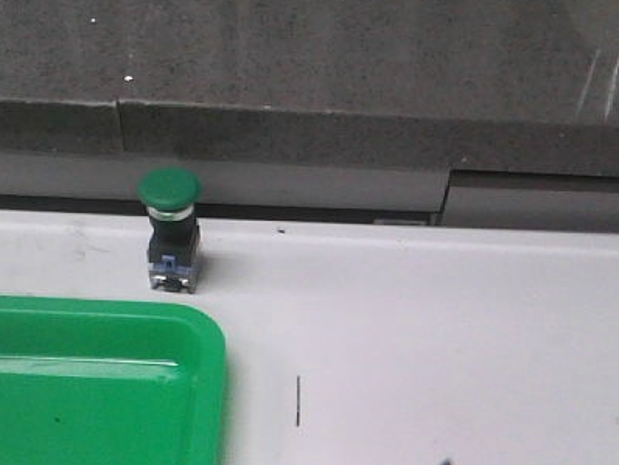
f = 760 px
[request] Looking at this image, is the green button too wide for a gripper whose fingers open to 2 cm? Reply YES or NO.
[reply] YES
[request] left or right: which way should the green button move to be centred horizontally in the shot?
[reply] right
